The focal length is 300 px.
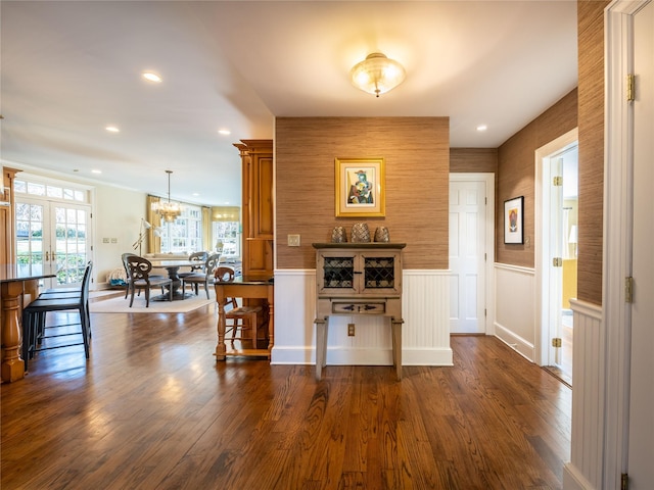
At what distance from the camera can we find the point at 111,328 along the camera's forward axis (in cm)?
428

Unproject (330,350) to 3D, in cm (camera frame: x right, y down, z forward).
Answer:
(4, 104, 294)

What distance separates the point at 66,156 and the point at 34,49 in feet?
12.1

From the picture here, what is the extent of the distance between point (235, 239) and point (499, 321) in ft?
34.4

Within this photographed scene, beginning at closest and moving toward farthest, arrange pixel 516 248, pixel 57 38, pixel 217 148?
pixel 57 38
pixel 516 248
pixel 217 148

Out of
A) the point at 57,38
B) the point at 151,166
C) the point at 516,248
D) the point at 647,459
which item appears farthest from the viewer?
the point at 151,166

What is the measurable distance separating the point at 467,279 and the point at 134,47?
163 inches

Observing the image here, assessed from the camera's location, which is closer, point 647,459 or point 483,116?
point 647,459

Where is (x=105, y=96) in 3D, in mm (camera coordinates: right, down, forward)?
(-2173, -1461, 2932)

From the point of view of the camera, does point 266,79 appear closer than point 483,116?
Yes

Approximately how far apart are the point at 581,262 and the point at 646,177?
0.46m

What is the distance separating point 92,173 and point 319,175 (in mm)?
5983

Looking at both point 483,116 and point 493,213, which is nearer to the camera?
point 483,116

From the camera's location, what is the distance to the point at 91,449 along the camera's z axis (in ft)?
5.72

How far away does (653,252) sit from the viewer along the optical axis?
1.09 meters

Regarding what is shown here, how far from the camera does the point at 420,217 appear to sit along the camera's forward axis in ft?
9.56

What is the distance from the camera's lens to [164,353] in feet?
10.8

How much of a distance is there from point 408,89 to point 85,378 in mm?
3750

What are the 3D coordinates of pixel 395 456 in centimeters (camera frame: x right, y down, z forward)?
(39, 120, 168)

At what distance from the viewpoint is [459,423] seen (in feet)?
6.56

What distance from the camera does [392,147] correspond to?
293 cm

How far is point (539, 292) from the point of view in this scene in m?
2.99

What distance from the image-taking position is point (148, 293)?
5.79 meters
